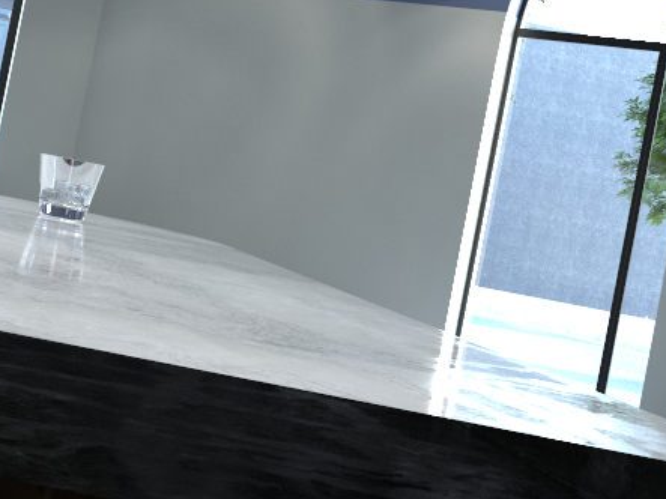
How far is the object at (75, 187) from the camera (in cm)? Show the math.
Edge pixels: (40, 158), (103, 170)
True size ≈ 10.9 cm
Apparent size = √((103 − 40)² + (170 − 158)²) = 64 px
Focal length ≈ 1330 px
Distance from the camera = focal length × true size ÷ apparent size = 1330 × 10.9 ÷ 64 = 226.5 cm
